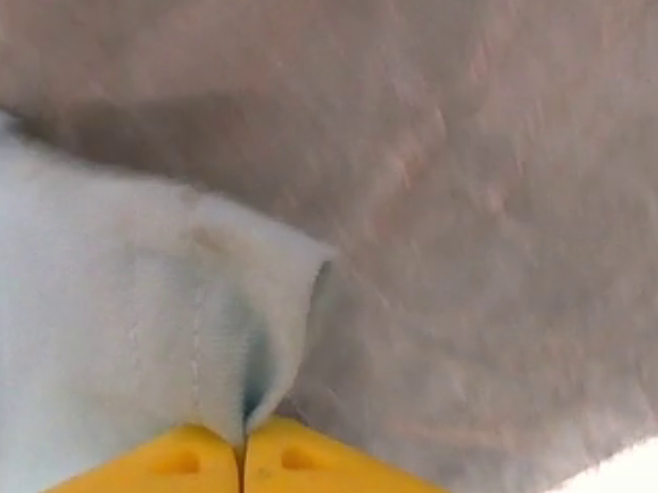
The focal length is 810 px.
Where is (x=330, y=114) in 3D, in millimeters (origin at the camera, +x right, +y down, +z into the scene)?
(0, -25, 150)

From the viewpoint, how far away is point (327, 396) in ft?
0.541

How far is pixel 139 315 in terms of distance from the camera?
14.3cm

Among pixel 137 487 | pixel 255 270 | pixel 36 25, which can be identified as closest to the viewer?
pixel 137 487

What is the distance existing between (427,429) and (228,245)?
5.9 centimetres

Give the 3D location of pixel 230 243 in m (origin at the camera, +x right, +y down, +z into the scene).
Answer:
(-0.016, -0.001, 0.134)

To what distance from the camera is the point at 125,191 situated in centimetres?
14.6

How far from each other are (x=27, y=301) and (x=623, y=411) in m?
0.115

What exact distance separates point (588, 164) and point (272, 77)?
0.059 m

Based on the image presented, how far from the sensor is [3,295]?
15.8 cm

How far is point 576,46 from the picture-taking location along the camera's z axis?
14.4 centimetres

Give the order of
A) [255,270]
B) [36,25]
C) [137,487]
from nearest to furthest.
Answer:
[137,487] → [255,270] → [36,25]

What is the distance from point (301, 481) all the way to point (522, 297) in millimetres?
88

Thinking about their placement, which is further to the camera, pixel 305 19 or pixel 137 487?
pixel 305 19

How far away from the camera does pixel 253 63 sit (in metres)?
0.148

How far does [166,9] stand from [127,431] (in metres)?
0.078

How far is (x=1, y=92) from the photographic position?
0.154 metres

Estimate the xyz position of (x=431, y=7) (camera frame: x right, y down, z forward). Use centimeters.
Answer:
(1.8, -4.3, 14.3)

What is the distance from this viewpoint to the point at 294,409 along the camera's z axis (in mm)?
166

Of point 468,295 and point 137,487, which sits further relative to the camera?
point 468,295

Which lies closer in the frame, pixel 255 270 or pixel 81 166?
pixel 255 270

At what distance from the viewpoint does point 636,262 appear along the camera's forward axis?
153 millimetres
